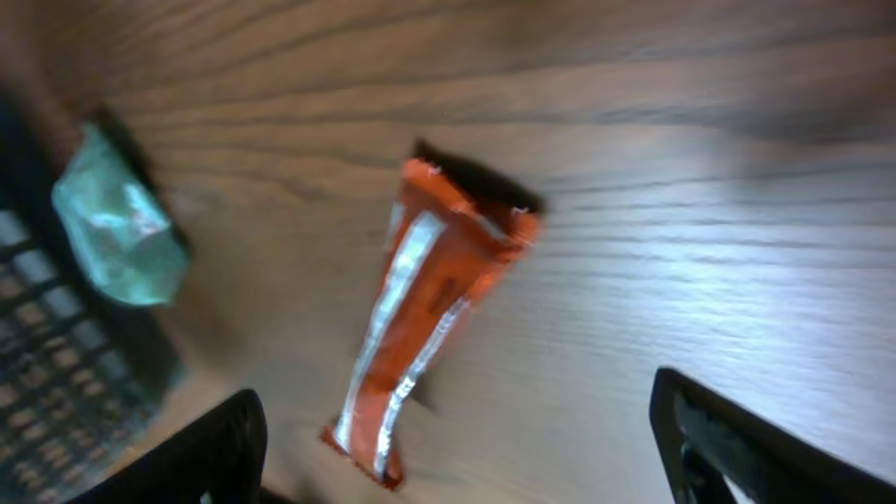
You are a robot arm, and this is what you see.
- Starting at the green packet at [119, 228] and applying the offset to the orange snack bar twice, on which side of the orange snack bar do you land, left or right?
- right
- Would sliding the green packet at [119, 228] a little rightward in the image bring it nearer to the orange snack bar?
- yes
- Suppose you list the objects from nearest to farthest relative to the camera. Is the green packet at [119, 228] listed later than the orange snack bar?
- yes
